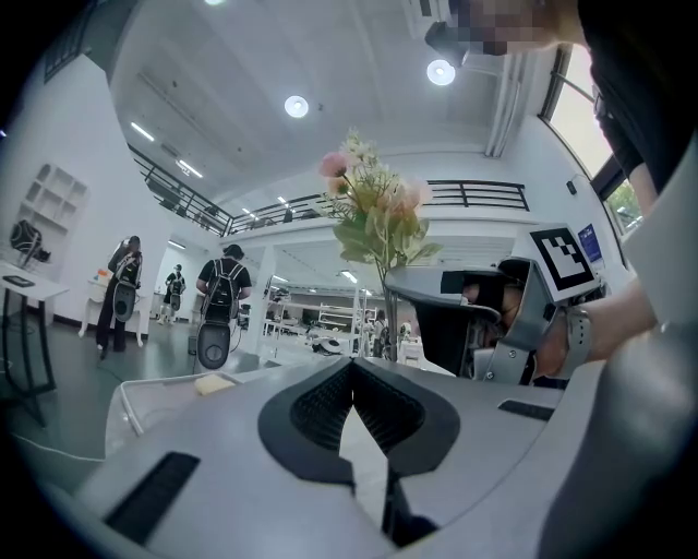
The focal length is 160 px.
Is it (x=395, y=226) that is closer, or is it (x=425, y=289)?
(x=425, y=289)

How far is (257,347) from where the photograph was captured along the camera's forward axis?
2.69m

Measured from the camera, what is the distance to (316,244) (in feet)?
9.88

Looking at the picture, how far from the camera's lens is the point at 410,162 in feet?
10.20

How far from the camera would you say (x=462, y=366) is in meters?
0.14

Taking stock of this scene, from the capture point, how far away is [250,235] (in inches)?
136.28

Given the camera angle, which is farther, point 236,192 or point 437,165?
point 236,192

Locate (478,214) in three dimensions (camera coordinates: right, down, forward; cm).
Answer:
(191.4, -97.2, 202.0)

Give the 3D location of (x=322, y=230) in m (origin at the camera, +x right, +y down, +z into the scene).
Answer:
(-0.508, -0.863, 2.854)

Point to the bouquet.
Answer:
(377,207)

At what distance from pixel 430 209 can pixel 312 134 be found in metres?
3.27

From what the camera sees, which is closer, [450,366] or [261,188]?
[450,366]

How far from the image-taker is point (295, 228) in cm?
299.7

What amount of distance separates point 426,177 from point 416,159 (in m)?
0.60

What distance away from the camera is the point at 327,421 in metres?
0.07

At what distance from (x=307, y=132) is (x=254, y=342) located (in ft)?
15.50

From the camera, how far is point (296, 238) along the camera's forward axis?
9.923ft

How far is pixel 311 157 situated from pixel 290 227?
2149 millimetres
